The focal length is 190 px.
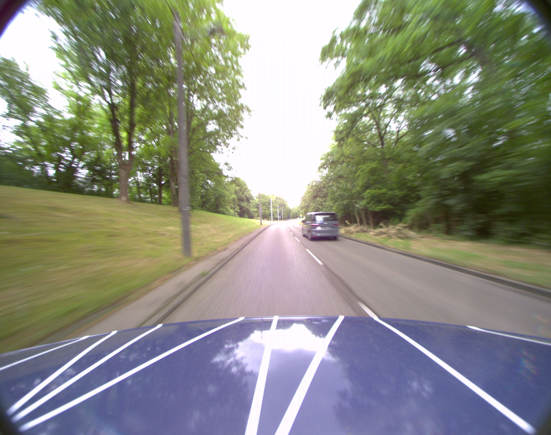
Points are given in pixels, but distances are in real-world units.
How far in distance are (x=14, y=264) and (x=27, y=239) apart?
166 centimetres

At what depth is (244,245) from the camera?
11728 mm

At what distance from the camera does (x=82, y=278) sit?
173 inches

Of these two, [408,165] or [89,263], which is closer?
[89,263]

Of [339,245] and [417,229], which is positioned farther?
[417,229]

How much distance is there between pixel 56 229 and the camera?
6.45 metres

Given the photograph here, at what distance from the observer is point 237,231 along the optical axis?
63.3 ft

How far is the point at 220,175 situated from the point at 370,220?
18999 millimetres

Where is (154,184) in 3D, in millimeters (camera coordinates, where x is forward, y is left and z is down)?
(36437, 22949, -6539)

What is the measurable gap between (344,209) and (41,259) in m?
24.3

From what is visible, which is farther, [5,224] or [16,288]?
[5,224]

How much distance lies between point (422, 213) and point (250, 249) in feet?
34.1

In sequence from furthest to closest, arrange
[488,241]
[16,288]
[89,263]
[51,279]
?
[488,241] > [89,263] > [51,279] > [16,288]

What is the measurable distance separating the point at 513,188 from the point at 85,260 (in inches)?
537

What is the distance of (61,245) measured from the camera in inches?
222

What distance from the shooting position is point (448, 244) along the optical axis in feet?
29.3

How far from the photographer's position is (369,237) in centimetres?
1232

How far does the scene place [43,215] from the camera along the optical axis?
7.17 m

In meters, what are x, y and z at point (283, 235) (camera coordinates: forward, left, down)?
(18.46, -0.65, 1.51)

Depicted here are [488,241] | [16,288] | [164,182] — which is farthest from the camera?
[164,182]

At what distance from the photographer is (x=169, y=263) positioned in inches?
257

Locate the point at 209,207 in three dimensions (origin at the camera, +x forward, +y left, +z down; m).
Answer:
(58.11, 20.06, -3.62)

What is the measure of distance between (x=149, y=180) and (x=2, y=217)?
31.0 m
